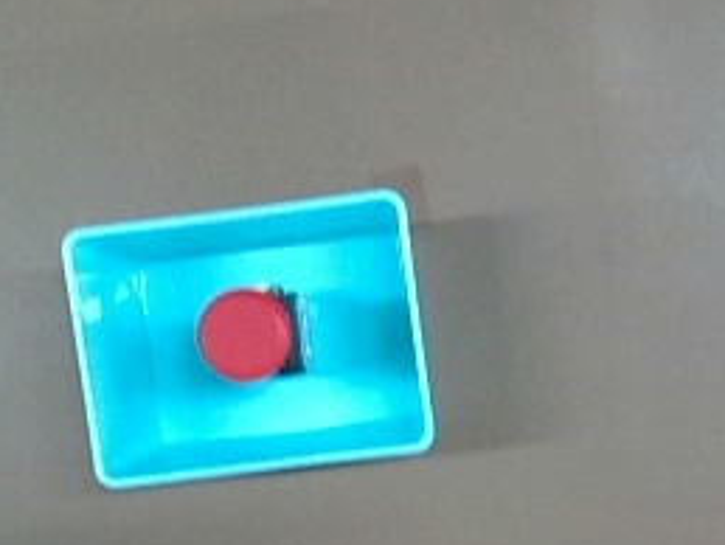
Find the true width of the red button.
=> 1.5 in
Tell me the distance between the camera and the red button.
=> 17.4 in
